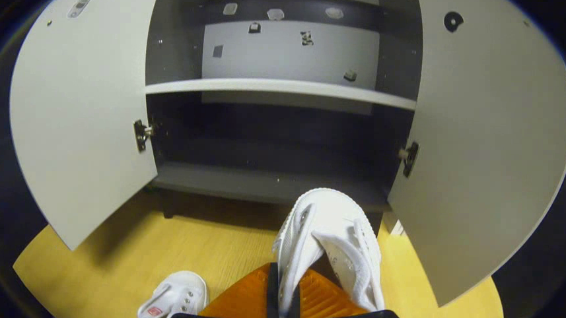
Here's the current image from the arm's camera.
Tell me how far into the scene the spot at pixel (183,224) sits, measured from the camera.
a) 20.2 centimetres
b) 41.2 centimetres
b
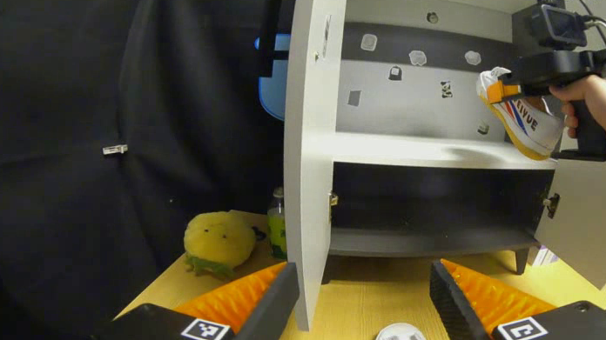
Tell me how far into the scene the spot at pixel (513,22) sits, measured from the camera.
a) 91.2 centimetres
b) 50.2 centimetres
b
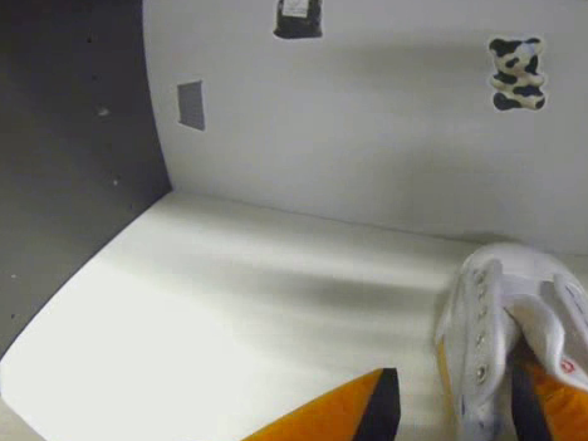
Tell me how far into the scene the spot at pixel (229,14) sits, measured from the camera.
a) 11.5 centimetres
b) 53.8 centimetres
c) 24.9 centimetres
c
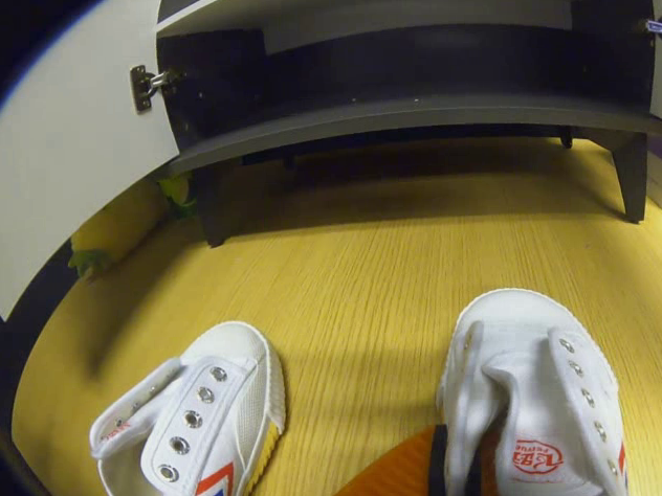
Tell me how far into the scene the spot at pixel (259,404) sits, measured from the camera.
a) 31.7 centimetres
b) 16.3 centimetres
b
